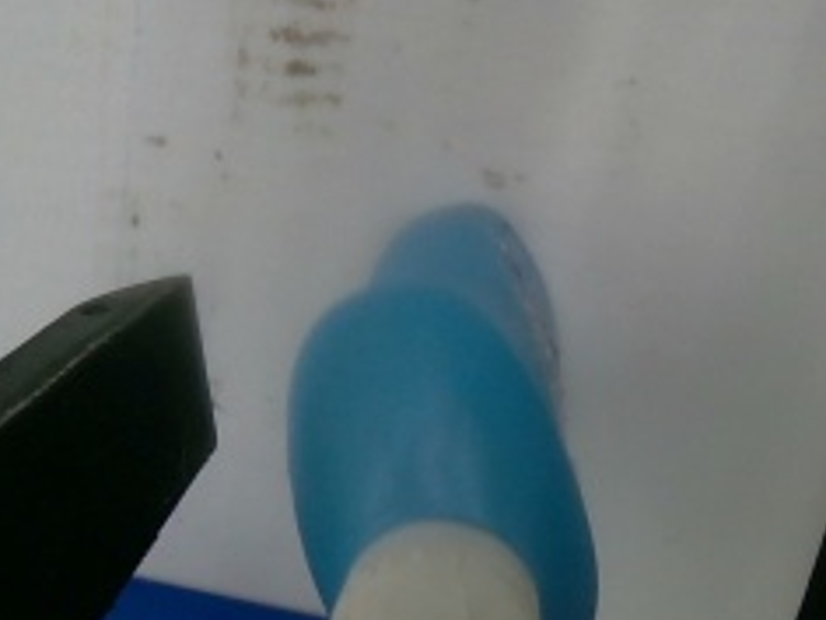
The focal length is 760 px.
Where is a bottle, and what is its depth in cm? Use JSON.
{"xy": [446, 530], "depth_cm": 11.9}
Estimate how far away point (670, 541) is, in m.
0.314
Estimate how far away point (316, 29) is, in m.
0.273
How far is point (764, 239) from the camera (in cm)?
28.7
